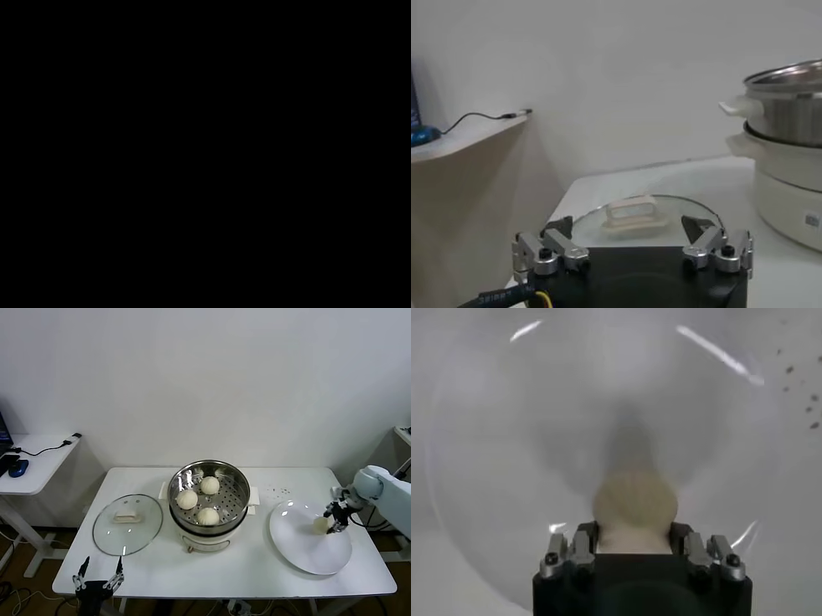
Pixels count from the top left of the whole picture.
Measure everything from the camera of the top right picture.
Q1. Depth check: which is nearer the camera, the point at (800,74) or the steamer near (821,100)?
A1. steamer near (821,100)

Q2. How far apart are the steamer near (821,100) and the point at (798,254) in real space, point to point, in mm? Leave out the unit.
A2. 201

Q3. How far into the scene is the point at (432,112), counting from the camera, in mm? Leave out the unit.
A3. 810

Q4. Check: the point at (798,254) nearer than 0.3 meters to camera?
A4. No

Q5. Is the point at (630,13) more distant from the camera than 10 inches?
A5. Yes

